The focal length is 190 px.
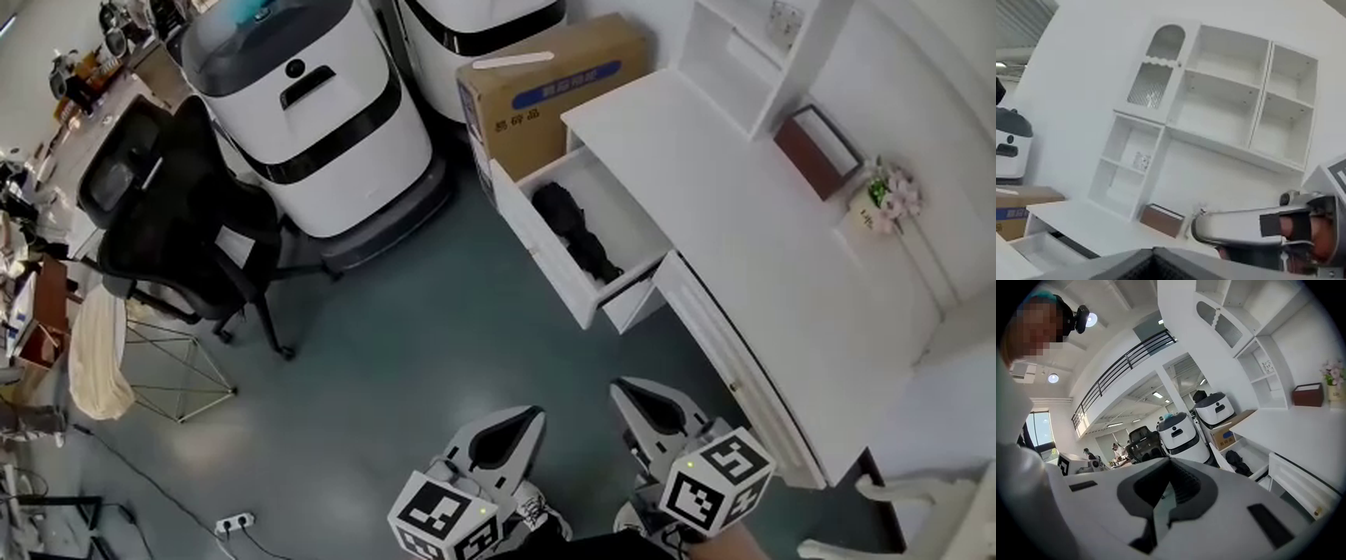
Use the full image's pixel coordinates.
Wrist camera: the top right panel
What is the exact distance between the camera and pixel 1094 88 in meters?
1.31

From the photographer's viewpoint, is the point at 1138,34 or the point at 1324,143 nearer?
the point at 1324,143

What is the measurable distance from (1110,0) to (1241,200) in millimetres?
1967

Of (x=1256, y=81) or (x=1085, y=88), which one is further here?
(x=1085, y=88)

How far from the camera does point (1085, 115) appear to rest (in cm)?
127.0

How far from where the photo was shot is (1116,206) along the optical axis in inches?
38.00

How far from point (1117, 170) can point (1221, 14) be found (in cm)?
133.8

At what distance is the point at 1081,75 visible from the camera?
53.45 inches

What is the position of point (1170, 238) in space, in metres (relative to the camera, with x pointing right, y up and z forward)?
(0.004, -0.469, 0.835)

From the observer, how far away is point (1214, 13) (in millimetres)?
1270

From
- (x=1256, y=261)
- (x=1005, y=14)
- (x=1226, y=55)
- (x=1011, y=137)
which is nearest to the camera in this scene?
(x=1256, y=261)

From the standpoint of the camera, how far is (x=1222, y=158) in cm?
107.1

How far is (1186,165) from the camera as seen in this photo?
109.4cm

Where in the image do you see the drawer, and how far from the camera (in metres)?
[1009, 257], 0.312 metres

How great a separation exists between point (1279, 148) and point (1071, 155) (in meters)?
1.35

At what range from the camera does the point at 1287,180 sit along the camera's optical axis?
3.224 feet

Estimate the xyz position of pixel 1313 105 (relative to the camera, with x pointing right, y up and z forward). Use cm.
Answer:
(71.5, 17.6, 83.6)

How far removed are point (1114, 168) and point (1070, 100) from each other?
2.249 ft
